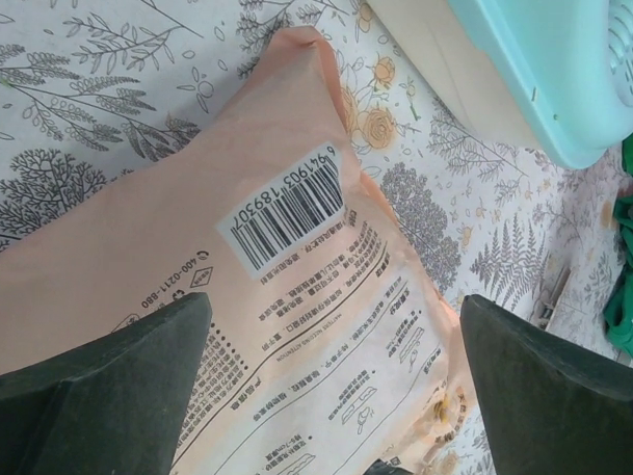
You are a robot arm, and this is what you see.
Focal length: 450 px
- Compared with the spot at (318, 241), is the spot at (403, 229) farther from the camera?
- Yes.
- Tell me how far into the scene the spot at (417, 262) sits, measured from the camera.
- 25.6 centimetres.
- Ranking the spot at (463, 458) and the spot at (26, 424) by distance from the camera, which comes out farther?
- The spot at (463, 458).
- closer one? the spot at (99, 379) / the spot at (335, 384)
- The spot at (99, 379).
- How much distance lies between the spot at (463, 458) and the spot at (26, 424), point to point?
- 46.9 centimetres.
